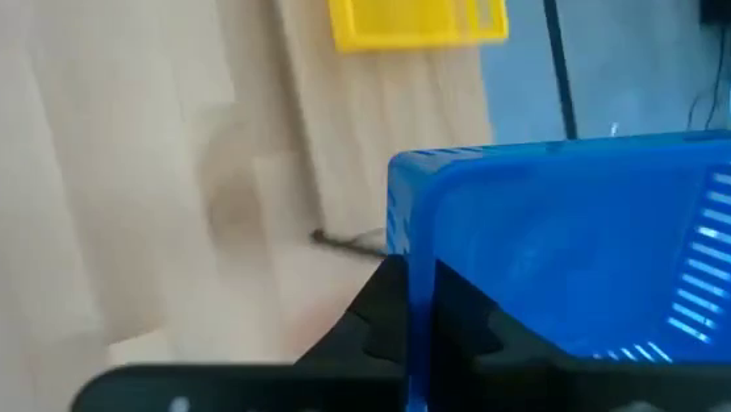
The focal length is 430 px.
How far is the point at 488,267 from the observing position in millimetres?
150

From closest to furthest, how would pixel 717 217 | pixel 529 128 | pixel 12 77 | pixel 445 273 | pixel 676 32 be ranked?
pixel 445 273, pixel 717 217, pixel 12 77, pixel 529 128, pixel 676 32

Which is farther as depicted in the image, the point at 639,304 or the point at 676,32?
the point at 676,32

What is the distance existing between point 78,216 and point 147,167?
0.203 feet

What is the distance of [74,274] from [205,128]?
5.96 inches

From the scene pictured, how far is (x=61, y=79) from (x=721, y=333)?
1.361ft

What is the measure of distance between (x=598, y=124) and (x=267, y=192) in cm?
193.4

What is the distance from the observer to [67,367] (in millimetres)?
312

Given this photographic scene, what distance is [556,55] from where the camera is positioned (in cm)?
178.7

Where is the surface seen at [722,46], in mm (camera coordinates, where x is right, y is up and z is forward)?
(1947, 868, 2358)

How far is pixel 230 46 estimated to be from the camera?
0.365 metres

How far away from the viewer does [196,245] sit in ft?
1.159

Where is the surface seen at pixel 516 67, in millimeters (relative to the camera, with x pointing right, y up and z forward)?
(590, 542, 1684)

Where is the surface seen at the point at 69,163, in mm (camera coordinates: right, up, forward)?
(-223, 32, 312)

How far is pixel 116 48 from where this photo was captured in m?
0.326

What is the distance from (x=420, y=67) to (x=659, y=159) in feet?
1.077

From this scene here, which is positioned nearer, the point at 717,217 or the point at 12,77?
the point at 717,217

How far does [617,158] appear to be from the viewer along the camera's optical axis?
0.297 feet

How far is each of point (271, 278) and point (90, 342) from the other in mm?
148

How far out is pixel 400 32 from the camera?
381 millimetres

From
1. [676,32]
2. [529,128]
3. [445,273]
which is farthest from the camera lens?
[676,32]

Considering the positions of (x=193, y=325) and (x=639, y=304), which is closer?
(x=639, y=304)

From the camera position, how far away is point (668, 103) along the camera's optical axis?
2149mm
